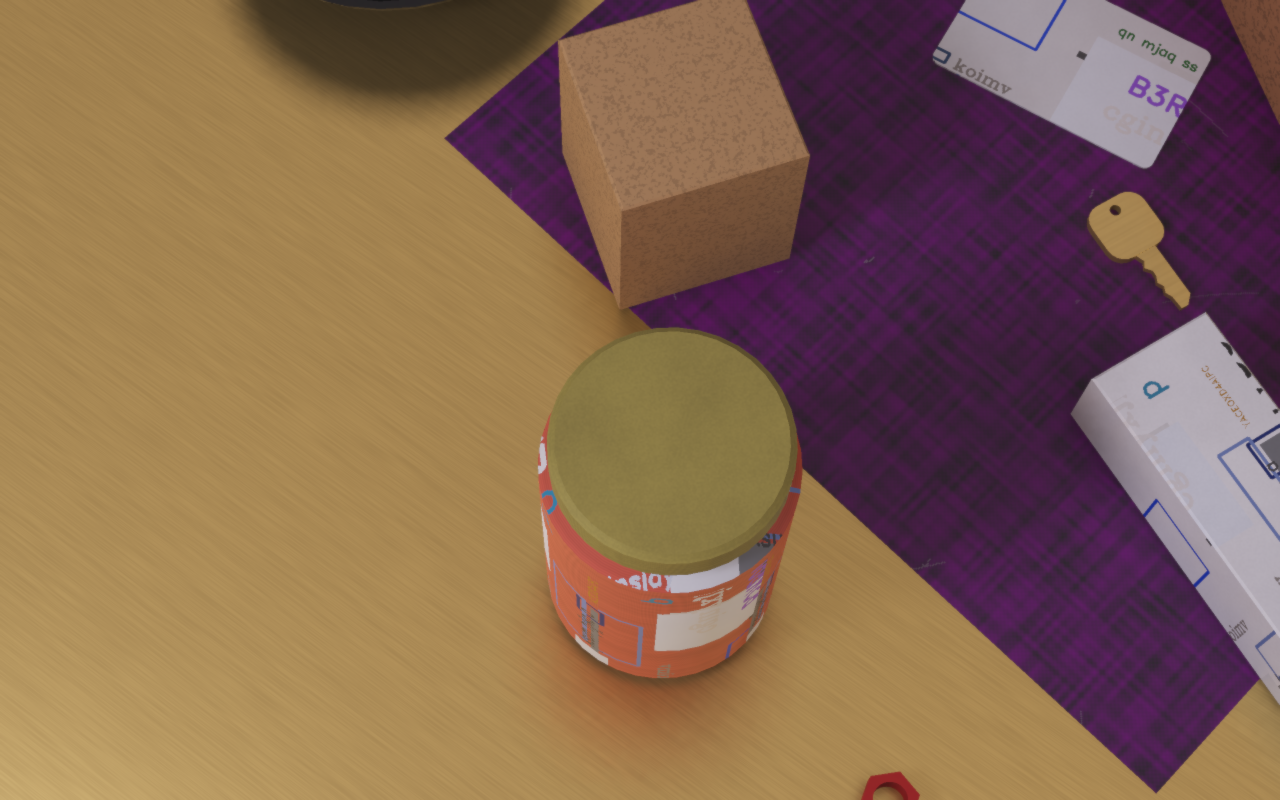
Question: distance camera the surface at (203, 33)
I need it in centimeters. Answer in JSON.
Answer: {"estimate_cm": 73.6}

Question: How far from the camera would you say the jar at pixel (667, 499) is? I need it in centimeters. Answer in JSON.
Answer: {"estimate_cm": 54.5}

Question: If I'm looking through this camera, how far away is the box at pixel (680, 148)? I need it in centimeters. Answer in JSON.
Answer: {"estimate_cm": 63.6}

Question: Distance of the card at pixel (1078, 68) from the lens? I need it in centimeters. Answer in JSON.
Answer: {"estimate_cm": 73.5}

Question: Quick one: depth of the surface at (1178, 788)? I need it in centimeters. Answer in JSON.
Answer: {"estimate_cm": 64.6}

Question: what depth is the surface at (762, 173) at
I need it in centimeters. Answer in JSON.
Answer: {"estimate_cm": 63.7}

